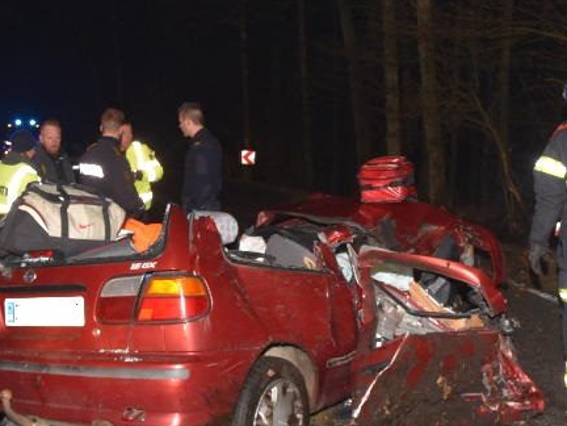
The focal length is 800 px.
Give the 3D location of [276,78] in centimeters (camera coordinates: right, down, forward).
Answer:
(-36, -667, 4021)

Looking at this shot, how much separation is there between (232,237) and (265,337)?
0.54m

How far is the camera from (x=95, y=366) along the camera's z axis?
11.8 feet

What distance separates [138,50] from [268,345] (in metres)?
59.3

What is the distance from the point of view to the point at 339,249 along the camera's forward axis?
5.02 metres

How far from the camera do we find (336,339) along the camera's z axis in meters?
4.28

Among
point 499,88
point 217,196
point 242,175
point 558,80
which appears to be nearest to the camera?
point 217,196

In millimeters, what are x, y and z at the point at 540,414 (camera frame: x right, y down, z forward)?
(1517, 1191, 4680)

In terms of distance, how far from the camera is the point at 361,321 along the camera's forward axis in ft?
14.7

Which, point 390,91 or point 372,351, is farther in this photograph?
point 390,91

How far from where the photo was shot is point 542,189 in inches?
191

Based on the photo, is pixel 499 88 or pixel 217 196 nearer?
pixel 217 196

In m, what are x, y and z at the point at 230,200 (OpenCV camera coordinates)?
(-1.53, -0.35, 23.13)

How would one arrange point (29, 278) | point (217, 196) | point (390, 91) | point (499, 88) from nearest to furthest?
1. point (29, 278)
2. point (217, 196)
3. point (390, 91)
4. point (499, 88)

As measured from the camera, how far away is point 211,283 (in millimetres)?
3644

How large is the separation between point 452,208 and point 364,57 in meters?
4.06

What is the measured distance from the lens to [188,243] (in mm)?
3652

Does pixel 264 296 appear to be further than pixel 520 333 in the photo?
No

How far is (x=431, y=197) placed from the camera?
54.9 feet

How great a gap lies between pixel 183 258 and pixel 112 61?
6047 centimetres

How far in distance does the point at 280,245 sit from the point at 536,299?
4.44 m

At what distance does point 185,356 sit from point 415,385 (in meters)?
1.31

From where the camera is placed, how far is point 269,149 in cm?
3868
